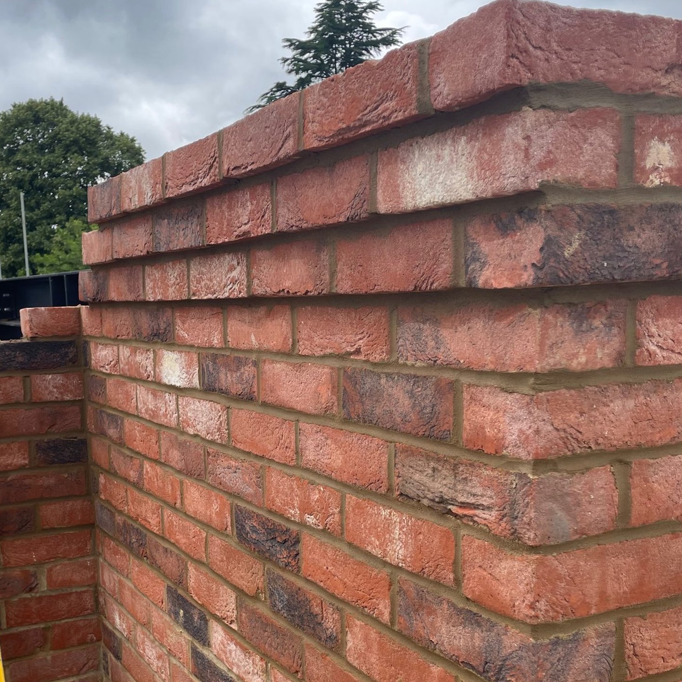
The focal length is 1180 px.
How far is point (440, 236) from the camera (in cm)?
122.7
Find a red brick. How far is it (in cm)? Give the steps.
Location: (500, 159)
Opposite edges: (378, 179), (619, 137)
Span in pixels = sqrt((619 - 378)**2 + (179 - 137)**2) = 245 px
Real span ~ 23.7 cm
Distance from the camera = focal length * real span / span in pixels = 1180 * 23.7 / 245 = 114.1 cm
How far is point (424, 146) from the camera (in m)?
1.224
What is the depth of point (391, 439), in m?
1.329
